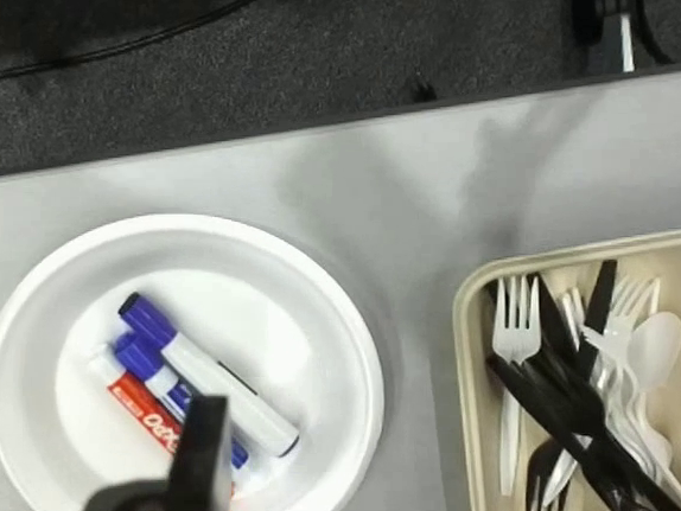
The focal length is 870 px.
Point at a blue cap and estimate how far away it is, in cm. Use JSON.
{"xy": [142, 318], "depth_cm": 47.7}
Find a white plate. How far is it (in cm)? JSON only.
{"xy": [248, 296], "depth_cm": 48.8}
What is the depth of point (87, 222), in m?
0.474
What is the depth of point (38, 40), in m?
1.138
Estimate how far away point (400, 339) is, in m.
0.507
